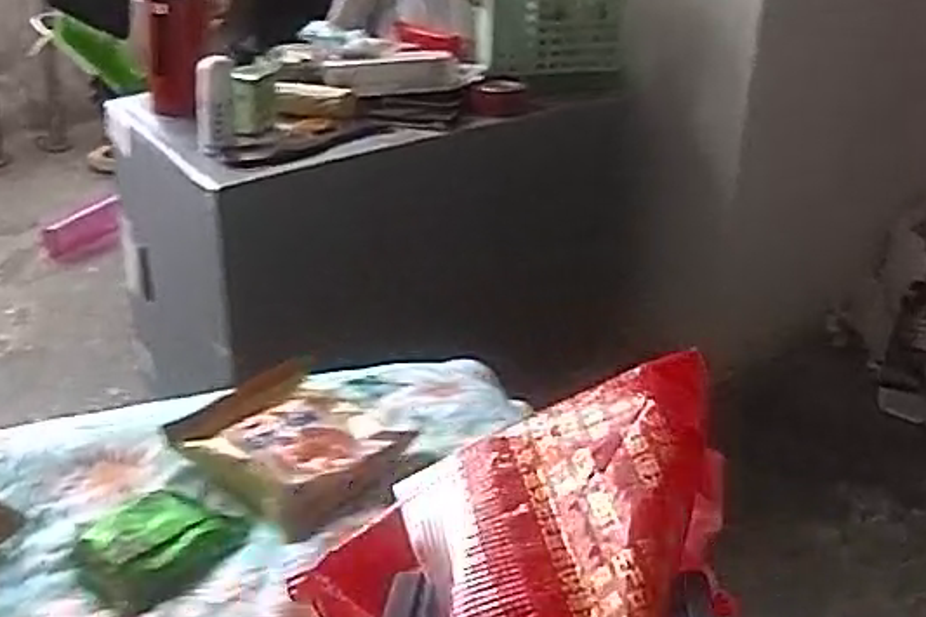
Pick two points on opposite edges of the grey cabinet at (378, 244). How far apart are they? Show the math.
Physical span: about 72.5 cm
Opposite edges: (121, 250), (634, 239)
Span in the image = sqrt((634 - 121)^2 + (250 - 239)^2) = 513 px
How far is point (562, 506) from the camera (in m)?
0.123
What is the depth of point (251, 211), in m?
1.107
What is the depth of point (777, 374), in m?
1.618
